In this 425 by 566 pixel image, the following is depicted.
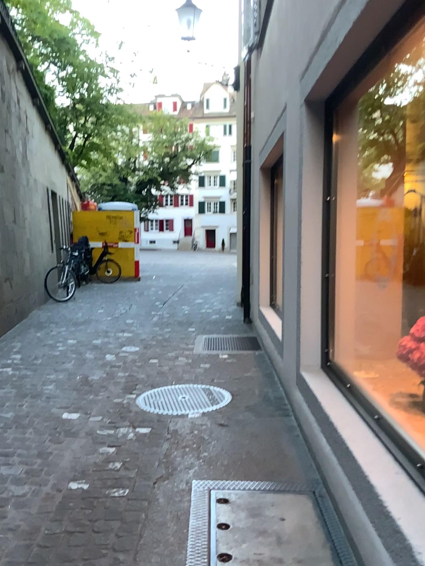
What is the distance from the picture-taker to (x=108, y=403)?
4220mm

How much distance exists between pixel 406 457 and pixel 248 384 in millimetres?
2677

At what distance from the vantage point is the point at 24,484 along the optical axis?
2.87 meters

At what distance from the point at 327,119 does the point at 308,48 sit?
0.48 meters

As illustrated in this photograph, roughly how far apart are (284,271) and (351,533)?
2428mm

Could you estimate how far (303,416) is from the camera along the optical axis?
3531 millimetres

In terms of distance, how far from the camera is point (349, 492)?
7.47ft

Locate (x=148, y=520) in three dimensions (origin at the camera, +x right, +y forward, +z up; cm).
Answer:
(-28, 250, -103)

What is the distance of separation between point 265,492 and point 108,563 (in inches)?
34.1

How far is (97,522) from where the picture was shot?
98.2 inches

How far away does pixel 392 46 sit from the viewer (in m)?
2.38

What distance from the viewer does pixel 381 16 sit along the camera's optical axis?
2.24 m

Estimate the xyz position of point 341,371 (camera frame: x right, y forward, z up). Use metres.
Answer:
(0.79, 3.58, -0.54)

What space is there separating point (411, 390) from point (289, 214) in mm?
1479

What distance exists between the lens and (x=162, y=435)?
3555 mm

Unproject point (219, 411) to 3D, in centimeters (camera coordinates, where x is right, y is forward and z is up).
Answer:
(5, 405, -90)

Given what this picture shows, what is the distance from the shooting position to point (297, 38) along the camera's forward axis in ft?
12.2
